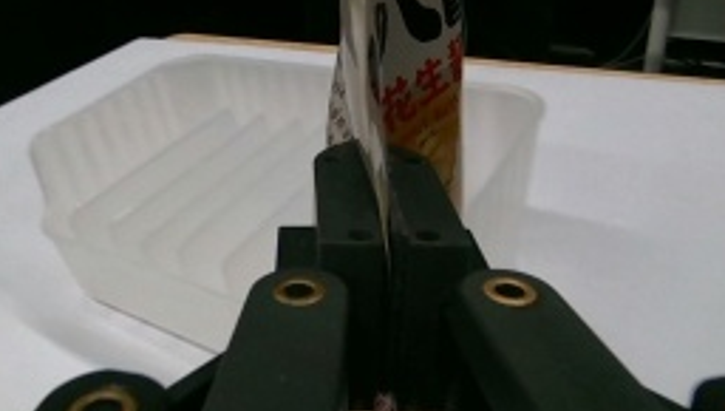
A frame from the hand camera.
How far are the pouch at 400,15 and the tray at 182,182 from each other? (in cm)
Around 24.2 cm
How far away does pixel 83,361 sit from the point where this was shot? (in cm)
Around 29.7 cm
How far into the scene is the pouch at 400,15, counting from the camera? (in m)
Around 0.096 m
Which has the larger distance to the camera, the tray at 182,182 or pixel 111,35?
Pixel 111,35
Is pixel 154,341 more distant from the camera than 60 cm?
No
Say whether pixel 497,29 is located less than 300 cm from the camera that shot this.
Yes
